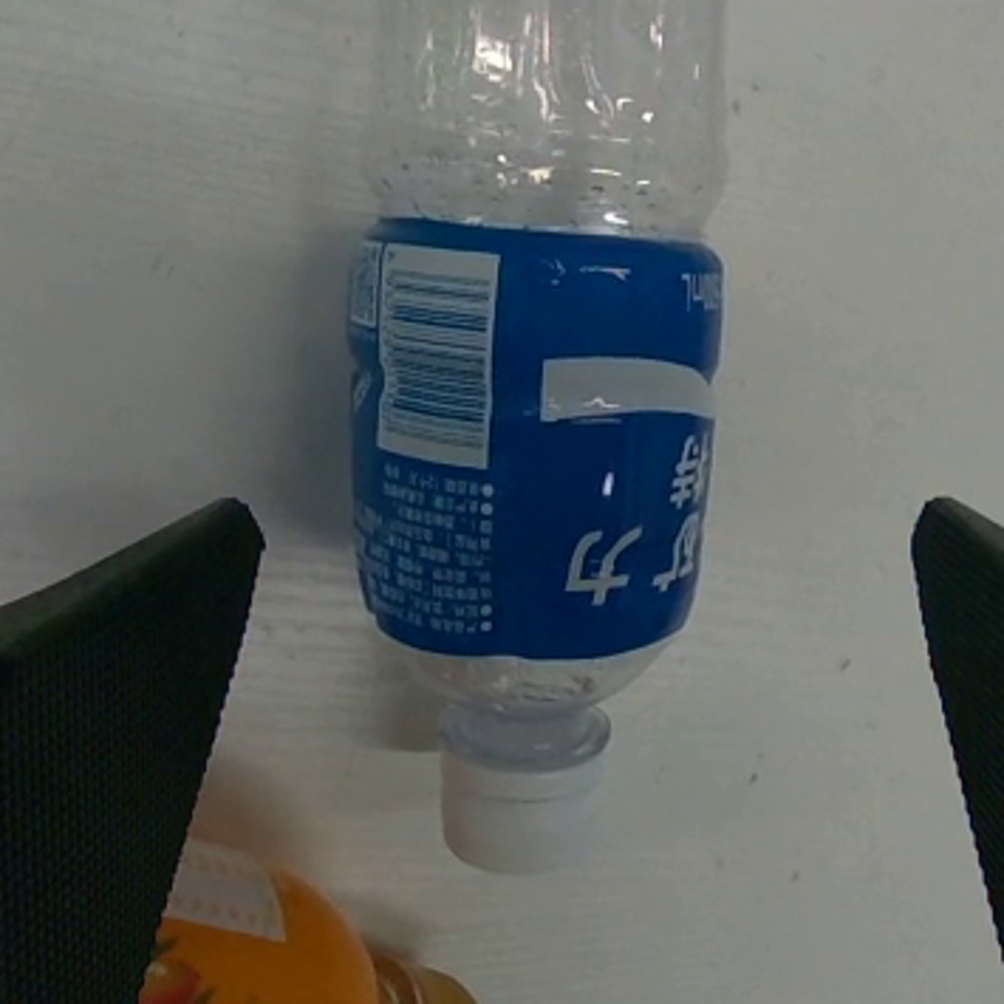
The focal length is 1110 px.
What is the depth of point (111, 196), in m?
0.195
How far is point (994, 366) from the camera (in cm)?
28.5
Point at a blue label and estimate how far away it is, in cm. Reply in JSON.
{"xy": [535, 366], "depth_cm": 16.9}
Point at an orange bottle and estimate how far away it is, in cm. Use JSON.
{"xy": [258, 979], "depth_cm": 17.0}
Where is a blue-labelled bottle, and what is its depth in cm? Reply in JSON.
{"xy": [535, 301], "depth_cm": 16.8}
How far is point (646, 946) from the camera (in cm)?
26.1
